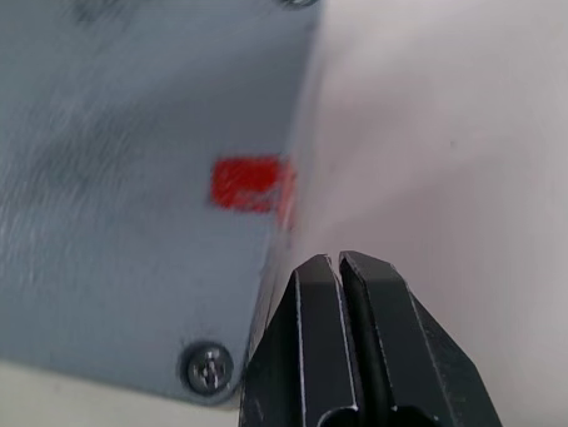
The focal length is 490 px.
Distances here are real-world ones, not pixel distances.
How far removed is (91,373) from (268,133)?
4.8cm

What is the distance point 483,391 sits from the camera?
2.41 inches

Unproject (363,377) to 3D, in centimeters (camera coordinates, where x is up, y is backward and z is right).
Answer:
(-2.3, -6.7, 1.1)

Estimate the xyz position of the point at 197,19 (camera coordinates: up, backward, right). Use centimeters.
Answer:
(3.7, -9.4, -1.7)

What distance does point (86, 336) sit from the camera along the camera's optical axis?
0.244ft

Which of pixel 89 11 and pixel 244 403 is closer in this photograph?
pixel 244 403

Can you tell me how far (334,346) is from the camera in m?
0.067

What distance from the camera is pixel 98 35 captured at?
0.304 feet

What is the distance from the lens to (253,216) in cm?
8.0

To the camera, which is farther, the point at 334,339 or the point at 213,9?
the point at 213,9

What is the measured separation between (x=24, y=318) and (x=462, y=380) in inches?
2.54

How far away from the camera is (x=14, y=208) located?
0.080 meters

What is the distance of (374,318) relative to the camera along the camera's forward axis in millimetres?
71

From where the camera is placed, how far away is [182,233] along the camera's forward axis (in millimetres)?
79

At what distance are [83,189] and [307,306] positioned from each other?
0.136 feet

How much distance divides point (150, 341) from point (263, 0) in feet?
0.219
